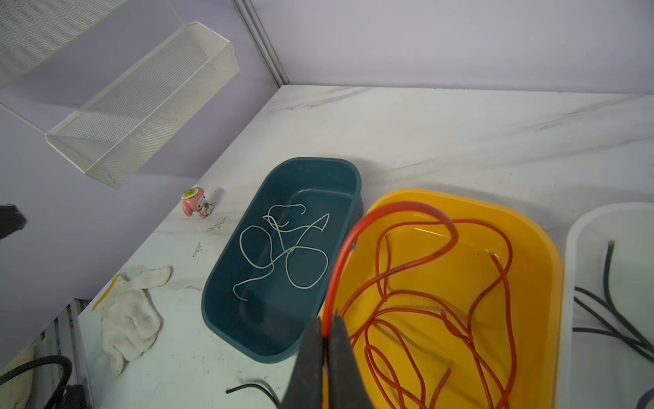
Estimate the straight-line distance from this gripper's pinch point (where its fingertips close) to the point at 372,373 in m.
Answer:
0.186

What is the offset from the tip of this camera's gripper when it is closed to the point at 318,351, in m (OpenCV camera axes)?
(0.000, -0.005, -0.022)

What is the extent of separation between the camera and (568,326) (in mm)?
154

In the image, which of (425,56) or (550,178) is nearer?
(550,178)

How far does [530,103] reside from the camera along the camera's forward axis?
335 millimetres

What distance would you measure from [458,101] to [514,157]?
140 millimetres

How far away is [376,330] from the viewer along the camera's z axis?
0.252 metres

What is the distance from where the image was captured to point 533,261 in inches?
7.73

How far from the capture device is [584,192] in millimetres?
250

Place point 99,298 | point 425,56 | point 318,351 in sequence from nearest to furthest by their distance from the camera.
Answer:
1. point 318,351
2. point 425,56
3. point 99,298

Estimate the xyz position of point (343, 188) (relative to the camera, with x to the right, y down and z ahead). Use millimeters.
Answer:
(31, -13, 361)

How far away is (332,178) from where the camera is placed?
357mm

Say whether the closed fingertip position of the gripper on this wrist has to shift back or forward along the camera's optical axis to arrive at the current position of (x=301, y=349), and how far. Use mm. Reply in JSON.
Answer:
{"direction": "back", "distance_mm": 20}

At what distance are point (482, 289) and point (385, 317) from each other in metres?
0.103

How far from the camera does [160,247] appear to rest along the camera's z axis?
19.15 inches

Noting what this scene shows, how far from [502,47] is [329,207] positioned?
1.150 ft

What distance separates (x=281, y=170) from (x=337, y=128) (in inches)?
6.58

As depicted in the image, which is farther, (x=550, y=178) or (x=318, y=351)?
(x=550, y=178)

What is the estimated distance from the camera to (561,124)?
11.84 inches

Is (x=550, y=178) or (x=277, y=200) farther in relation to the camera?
(x=277, y=200)

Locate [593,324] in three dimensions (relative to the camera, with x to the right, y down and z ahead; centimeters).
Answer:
(22.6, 10.0, 19.1)

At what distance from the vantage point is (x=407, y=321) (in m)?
0.246

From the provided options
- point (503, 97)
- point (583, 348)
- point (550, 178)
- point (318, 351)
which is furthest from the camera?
point (503, 97)

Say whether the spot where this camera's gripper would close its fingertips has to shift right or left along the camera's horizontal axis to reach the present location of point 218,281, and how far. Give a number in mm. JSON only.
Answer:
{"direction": "left", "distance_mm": 139}

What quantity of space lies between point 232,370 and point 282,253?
147 millimetres

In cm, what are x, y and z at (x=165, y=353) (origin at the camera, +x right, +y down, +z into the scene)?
(-23.5, 21.8, 34.1)

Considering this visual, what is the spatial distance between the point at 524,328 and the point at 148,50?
0.702 m
